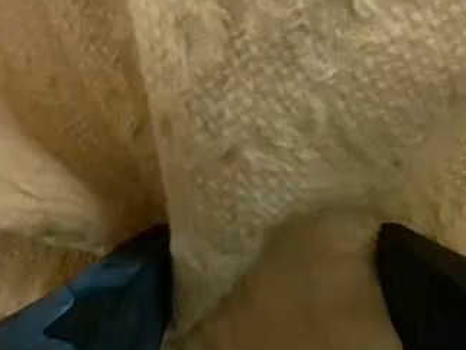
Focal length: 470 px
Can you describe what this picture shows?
A close-up of rumpled tan fabric with a woven or fuzzy texture fills the view, with two dark gripper fingers at the lower left and lower right edges.

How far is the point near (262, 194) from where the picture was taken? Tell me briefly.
Approximately 9.1 centimeters.

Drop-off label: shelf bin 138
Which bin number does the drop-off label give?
The label gives shelf bin 138.

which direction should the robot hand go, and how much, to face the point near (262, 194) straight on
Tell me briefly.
Approximately 0.6 centimeters to the left and 1.9 centimeters up.

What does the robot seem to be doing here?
It seems to be handling or reaching into a piece of soft cloth, though the exact goal isn't clear.

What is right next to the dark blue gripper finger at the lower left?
Folds of tan, textured fabric are right next to it.

